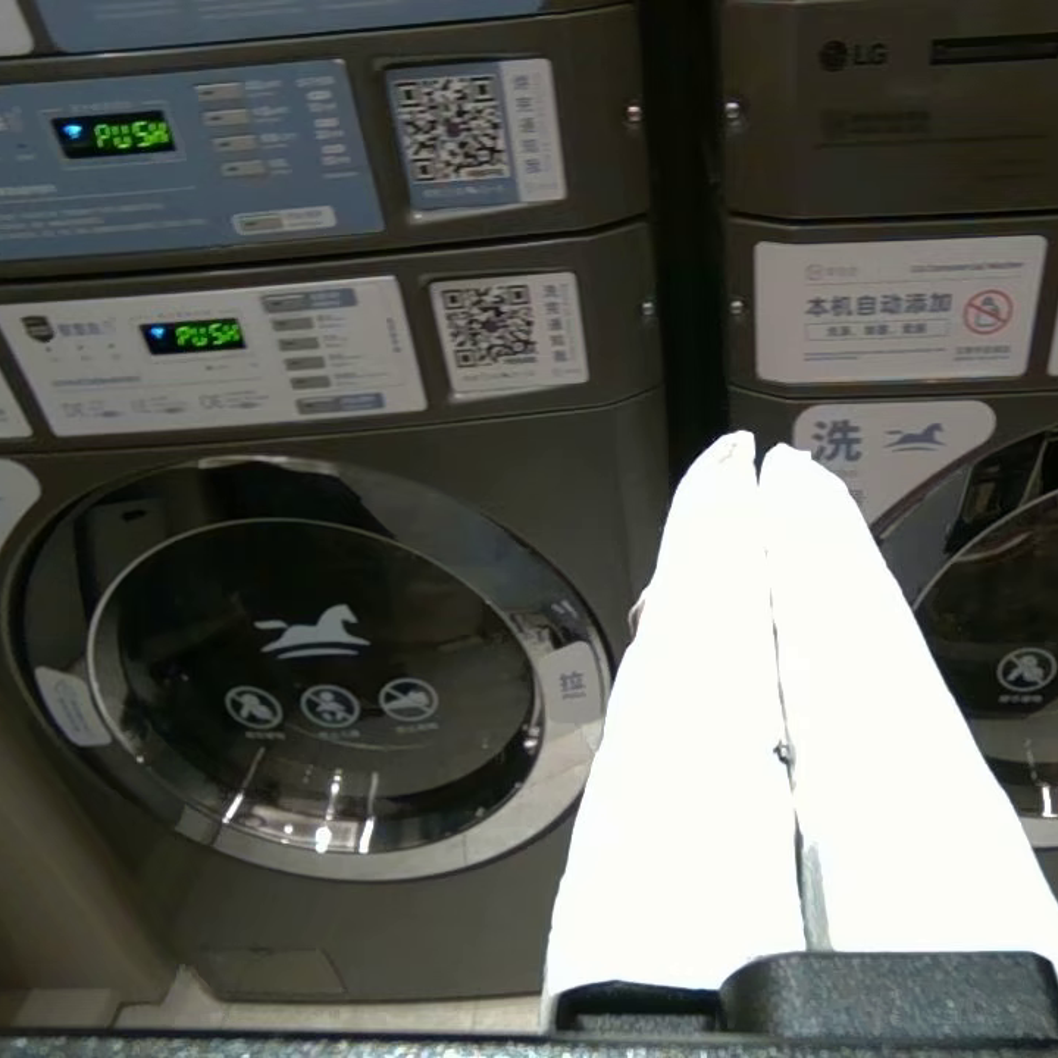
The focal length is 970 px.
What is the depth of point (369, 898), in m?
1.104
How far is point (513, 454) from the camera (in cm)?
75.2
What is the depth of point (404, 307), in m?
0.670
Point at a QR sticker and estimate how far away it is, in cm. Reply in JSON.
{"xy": [450, 108], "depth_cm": 59.3}
